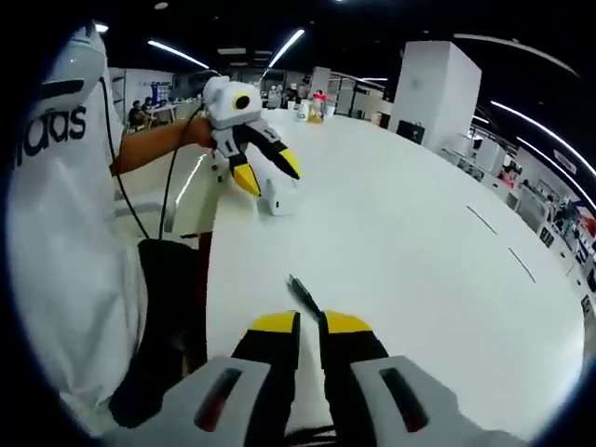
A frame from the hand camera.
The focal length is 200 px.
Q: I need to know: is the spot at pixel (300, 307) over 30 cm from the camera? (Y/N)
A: N
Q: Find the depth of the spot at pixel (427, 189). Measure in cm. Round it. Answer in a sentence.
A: It's 43 cm away.
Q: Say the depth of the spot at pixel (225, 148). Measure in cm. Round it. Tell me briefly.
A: Roughly 25 cm.
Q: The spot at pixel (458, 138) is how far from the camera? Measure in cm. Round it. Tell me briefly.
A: About 198 cm.
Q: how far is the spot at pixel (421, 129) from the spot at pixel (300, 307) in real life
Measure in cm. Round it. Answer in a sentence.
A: My estimate is 316 cm.
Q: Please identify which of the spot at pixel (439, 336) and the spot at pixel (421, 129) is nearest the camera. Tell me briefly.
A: Should be the spot at pixel (439, 336).
